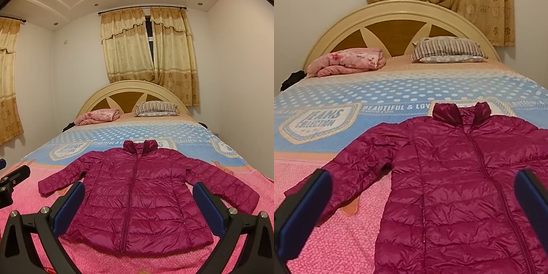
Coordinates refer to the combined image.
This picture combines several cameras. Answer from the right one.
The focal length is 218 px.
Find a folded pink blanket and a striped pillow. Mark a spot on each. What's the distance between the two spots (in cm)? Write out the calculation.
Folded pink blanket: pixel (350, 61), depth ~ 145.7 cm
Striped pillow: pixel (449, 50), depth ~ 172.3 cm
Difference in the image plane ~ 74.6 cm
Depth difference = 172.3 - 145.7 = 26.6 cm
Distance = sqrt(difference in the image plane**2 + depth difference**2) = sqrt(74.6**2 + 26.6**2) = 79.2 cm
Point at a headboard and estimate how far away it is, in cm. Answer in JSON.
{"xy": [399, 22], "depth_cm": 187.3}
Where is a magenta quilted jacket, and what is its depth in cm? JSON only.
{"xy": [463, 196], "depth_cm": 38.8}
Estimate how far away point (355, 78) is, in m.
1.34
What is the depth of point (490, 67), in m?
1.52
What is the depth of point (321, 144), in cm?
61.4
